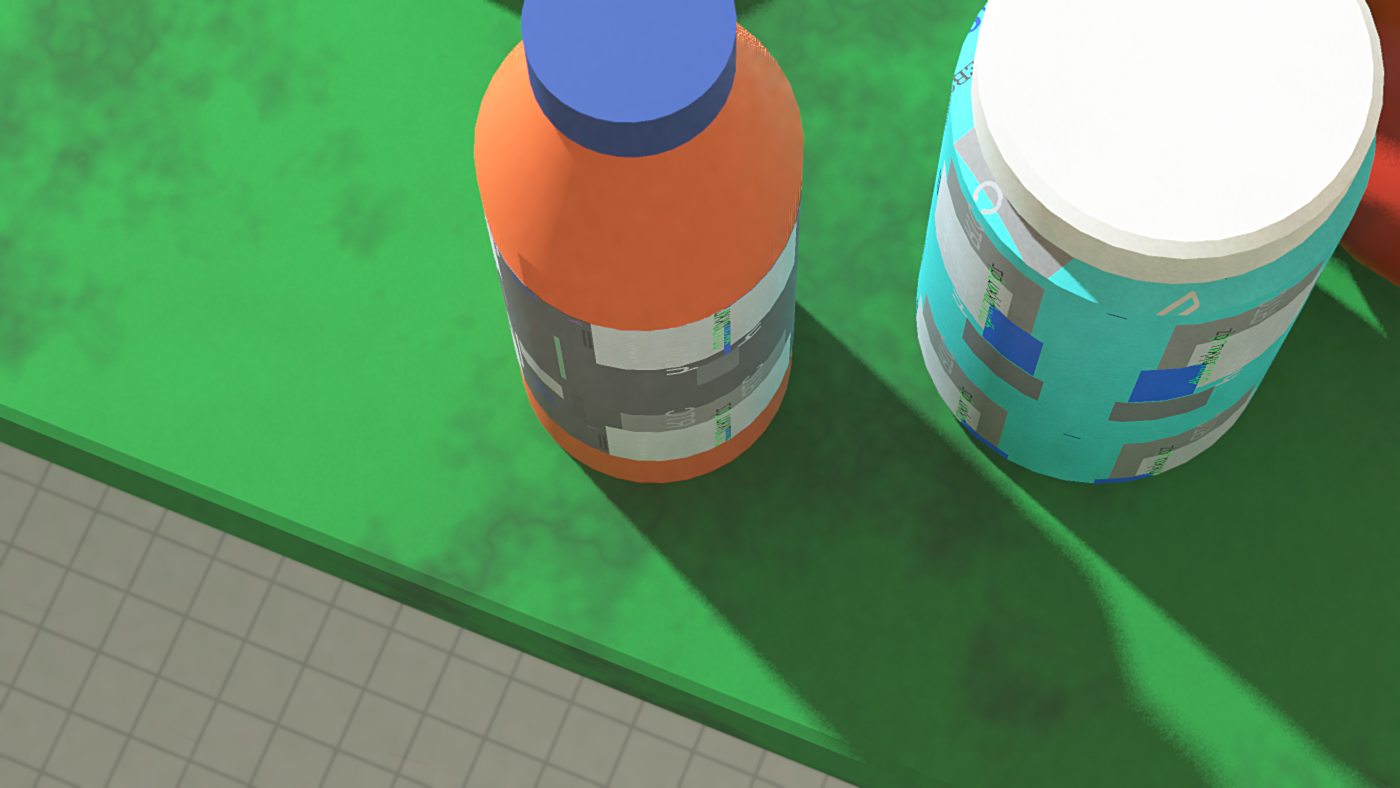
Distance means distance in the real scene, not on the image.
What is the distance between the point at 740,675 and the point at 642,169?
0.137 meters

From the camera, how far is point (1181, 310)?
0.450 meters

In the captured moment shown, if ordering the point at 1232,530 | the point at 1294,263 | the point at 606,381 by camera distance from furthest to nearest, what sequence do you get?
1. the point at 1232,530
2. the point at 606,381
3. the point at 1294,263

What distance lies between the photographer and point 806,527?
544mm

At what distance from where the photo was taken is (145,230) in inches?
22.17

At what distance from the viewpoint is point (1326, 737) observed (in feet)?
1.744

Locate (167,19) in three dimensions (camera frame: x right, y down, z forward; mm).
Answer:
(-103, -73, 576)

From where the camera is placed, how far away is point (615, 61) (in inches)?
16.22

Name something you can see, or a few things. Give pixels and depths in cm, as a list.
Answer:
- bottle (645, 229): 43.7 cm

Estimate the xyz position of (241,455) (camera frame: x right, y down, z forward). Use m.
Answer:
(-0.085, 0.011, 0.550)

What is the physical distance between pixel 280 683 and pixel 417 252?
0.880 metres

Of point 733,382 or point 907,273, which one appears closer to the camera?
point 733,382

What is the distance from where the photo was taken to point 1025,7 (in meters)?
0.443

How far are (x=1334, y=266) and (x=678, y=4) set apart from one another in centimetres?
19.1

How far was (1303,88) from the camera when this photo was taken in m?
0.439

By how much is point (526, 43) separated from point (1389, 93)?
0.169 metres

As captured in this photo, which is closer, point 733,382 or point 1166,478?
point 733,382

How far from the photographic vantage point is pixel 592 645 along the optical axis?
539 mm
